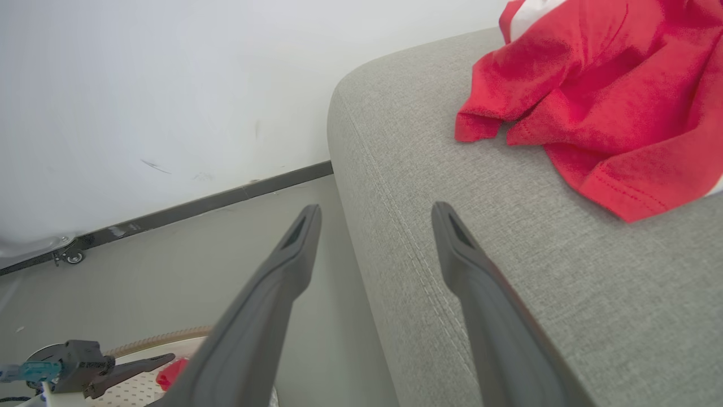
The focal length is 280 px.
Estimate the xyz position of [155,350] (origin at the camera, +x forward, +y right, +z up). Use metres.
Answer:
(0.376, -0.290, -0.174)

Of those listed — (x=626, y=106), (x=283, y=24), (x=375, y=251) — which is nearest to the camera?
(x=626, y=106)

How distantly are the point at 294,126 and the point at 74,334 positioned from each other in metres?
0.673

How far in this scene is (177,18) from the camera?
0.498m

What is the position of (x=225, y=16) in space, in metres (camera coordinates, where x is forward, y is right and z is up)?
(0.514, -0.263, 0.395)

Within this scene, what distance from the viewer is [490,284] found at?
0.072m

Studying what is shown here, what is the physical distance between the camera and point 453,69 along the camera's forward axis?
29.4 centimetres

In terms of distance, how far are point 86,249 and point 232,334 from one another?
1.011 meters

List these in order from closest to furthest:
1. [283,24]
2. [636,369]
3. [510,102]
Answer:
[636,369] < [510,102] < [283,24]

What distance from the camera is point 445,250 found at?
0.088 m

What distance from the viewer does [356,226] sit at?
286 millimetres

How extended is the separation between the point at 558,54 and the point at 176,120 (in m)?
0.718

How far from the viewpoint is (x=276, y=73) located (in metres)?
0.603

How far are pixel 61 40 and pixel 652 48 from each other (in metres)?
0.824

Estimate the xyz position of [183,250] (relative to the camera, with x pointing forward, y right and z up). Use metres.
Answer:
(0.699, -0.455, -0.064)

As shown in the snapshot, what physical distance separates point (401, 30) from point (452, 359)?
0.670m

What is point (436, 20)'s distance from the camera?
601 mm

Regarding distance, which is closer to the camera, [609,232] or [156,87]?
[609,232]

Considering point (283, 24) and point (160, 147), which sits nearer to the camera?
point (283, 24)

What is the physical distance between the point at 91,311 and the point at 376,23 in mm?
898

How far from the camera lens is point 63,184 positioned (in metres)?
0.637

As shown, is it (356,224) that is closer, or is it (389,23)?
(356,224)

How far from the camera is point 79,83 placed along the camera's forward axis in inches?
20.52
